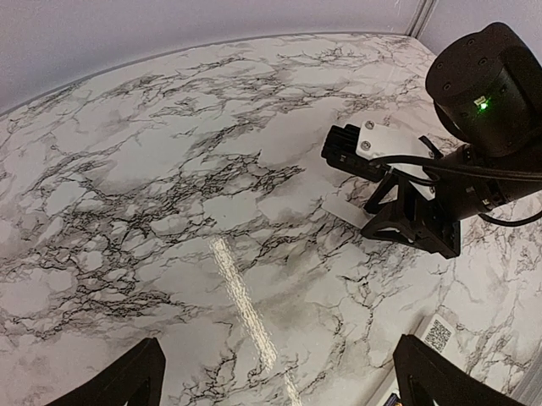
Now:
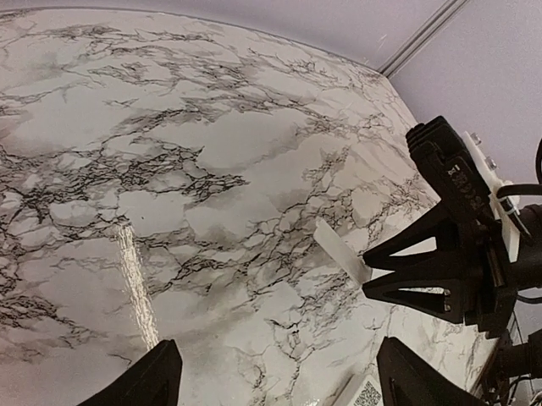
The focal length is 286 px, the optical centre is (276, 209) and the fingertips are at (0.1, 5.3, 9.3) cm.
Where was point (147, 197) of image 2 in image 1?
[225, 200]
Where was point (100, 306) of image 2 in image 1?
[203, 287]
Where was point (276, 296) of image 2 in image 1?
[344, 256]
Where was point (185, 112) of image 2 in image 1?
[239, 126]
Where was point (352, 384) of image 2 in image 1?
[423, 324]
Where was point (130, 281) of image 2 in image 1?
[224, 264]
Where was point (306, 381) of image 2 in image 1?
[380, 326]
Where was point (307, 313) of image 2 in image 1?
[374, 266]
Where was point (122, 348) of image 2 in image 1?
[224, 315]
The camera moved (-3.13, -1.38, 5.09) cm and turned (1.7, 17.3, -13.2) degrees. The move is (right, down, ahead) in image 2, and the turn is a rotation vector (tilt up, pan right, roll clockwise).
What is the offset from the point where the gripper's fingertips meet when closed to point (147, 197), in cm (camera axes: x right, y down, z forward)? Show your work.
Match in image 1: (225, 200)
Lens distortion: too large to triangulate
Estimated depth ≈ 22.2 cm
Right of the camera ≈ -10.7 cm
Down from the camera ≈ -1.0 cm
From the fingertips = (right, down, depth) - fingertips = (-10.7, -1.0, 22.2) - (0.1, 5.3, 9.3) = (-10.8, -6.3, 12.9) cm
Between the fingers? no
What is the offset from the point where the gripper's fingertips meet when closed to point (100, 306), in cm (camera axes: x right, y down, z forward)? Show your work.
Match in image 1: (203, 287)
Lens distortion: too large to triangulate
Estimated depth ≈ 16.6 cm
Right of the camera ≈ -12.3 cm
Down from the camera ≈ 6.8 cm
From the fingertips = (right, down, depth) - fingertips = (-12.3, 6.8, 16.6) - (0.1, 5.3, 9.3) = (-12.4, 1.5, 7.3) cm
Between the fingers? no
